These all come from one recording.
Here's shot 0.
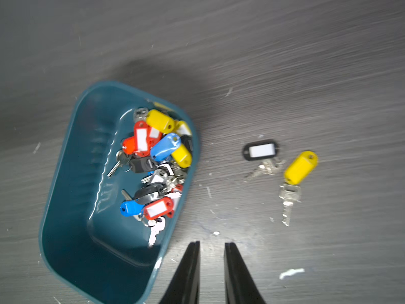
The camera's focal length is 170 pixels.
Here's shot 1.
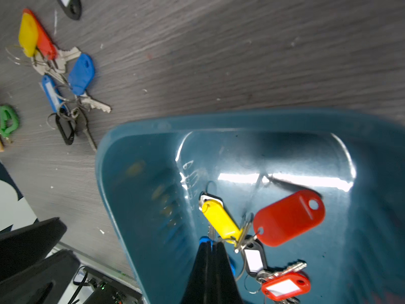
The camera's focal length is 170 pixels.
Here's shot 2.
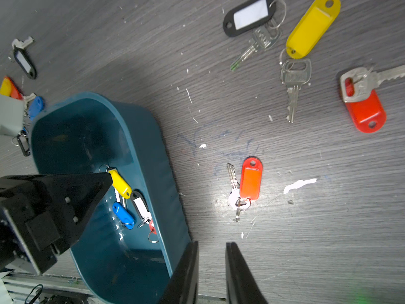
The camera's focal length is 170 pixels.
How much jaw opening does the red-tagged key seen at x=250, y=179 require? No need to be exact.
Roughly 2 centimetres
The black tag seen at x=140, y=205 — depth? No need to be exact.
Roughly 25 centimetres
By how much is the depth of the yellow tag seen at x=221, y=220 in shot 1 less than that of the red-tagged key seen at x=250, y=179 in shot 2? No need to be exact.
3 centimetres
